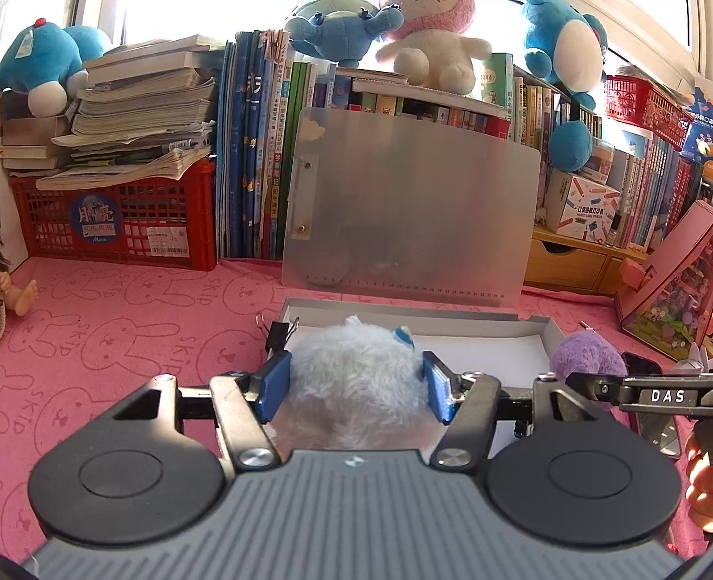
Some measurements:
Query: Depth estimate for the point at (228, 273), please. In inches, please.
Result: Around 15.8 in.
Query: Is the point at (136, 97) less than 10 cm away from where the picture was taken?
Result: nope
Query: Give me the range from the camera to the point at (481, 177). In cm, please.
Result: The camera is 38.6 cm from the point at (481, 177).
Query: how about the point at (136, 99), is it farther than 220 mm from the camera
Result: yep
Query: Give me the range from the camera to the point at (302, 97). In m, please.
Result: The camera is 0.351 m from the point at (302, 97).
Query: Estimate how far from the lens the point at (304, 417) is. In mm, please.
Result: 127 mm or so.
